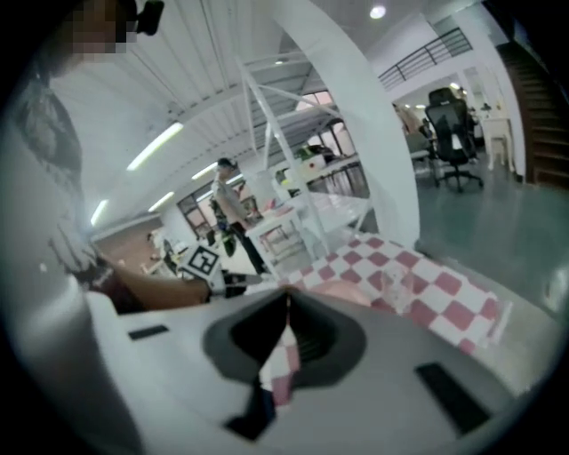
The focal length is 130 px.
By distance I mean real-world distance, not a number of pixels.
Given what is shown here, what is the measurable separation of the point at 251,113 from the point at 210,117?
5.995ft

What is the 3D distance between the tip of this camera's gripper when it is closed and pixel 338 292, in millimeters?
412

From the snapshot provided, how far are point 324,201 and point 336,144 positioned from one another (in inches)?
232.49

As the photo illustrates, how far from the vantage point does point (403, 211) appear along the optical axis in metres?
0.715

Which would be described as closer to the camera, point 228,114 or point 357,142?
point 357,142

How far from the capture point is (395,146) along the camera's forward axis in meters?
0.602

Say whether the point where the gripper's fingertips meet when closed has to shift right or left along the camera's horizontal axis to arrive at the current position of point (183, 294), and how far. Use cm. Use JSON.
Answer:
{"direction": "left", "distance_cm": 21.2}

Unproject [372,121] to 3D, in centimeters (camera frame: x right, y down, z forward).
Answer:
(46.9, -57.1, 56.6)

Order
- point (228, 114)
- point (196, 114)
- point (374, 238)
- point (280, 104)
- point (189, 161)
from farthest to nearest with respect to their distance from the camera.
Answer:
point (189, 161) → point (228, 114) → point (196, 114) → point (280, 104) → point (374, 238)

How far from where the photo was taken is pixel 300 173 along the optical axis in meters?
0.766

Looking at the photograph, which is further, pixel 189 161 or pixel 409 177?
pixel 189 161

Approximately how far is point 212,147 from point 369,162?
4221mm

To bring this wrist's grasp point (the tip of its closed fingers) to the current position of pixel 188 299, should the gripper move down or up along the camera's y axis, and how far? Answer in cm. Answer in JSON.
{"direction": "down", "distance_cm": 10.8}

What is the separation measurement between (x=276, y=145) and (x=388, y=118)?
1009 millimetres

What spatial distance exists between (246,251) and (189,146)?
3.068m

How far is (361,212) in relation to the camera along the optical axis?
3.201 feet

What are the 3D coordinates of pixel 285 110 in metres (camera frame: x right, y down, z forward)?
(-0.042, -1.383, 1.353)

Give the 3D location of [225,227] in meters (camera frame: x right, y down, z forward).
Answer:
(-0.782, 0.059, 1.542)

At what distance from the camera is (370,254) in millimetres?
518

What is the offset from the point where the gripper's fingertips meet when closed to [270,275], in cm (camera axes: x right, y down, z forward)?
(-24.4, 65.5, 162.8)

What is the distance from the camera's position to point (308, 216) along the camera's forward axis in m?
1.435

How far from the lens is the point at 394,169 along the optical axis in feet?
2.126

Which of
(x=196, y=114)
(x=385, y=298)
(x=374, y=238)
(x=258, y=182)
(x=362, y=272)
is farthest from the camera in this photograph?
(x=258, y=182)

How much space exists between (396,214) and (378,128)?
20.94 inches

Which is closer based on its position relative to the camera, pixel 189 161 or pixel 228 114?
pixel 228 114

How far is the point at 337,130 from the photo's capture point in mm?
5762

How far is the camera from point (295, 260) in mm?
1877
